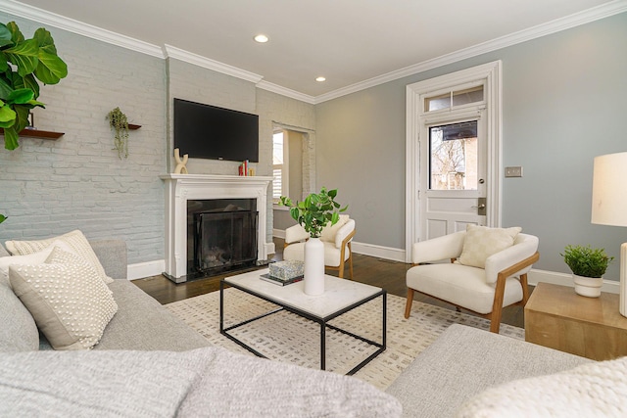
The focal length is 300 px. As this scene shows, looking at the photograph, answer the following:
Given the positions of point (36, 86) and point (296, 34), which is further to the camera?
point (296, 34)

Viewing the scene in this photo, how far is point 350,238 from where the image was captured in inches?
131

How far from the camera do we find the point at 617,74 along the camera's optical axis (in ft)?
9.37

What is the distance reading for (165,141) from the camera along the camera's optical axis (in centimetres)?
374

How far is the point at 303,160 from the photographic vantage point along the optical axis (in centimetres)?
571

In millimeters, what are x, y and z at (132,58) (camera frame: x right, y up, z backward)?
(-2071, 1729, -3477)

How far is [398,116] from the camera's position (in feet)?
14.5

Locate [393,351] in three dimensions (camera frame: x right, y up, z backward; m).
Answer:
(0.51, -0.92, -1.95)

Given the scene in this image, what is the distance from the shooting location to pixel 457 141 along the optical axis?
395 cm

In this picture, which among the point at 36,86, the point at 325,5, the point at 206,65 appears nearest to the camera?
the point at 36,86

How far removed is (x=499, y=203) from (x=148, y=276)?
4.21 metres

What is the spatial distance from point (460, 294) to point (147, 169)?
3515 mm

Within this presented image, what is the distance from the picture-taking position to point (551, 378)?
448 millimetres

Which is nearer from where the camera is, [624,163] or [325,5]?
[624,163]

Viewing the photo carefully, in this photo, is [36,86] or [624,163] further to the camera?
[36,86]

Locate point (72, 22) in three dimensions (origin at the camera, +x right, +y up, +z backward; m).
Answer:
(-2.43, 1.88, -3.05)

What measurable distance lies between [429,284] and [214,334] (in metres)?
1.61

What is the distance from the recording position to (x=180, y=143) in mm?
3762

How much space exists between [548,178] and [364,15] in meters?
2.54

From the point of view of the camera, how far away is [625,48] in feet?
9.24

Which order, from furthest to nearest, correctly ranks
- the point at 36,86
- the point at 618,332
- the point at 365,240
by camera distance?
the point at 365,240 > the point at 36,86 > the point at 618,332

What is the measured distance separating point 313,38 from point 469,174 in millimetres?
2507

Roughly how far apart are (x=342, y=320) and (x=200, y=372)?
81.4 inches
